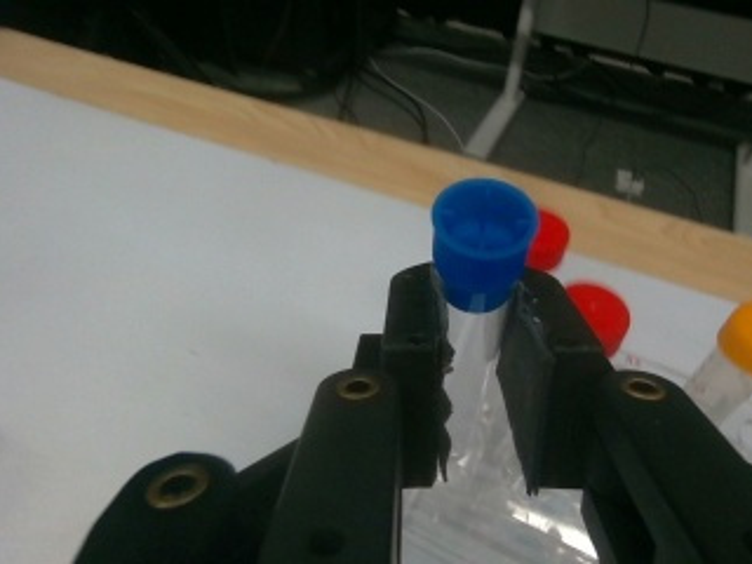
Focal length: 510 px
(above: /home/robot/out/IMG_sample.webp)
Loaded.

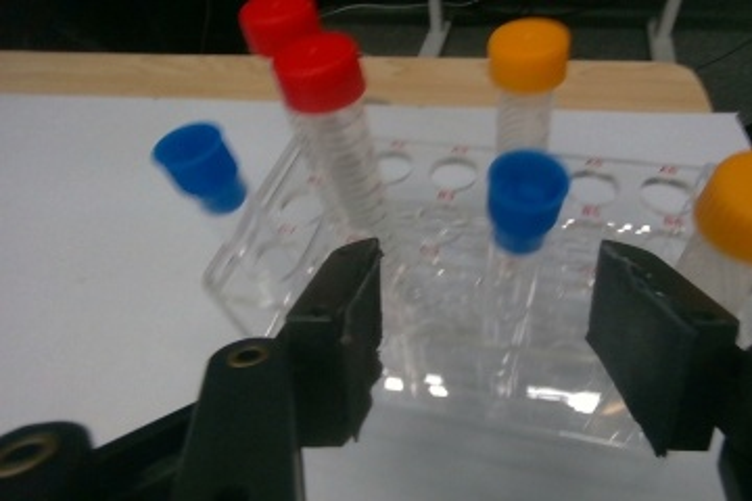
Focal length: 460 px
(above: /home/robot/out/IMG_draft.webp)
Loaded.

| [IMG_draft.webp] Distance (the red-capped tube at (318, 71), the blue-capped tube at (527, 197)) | 0.056 metres |
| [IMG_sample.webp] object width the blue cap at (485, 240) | 0.012 metres |
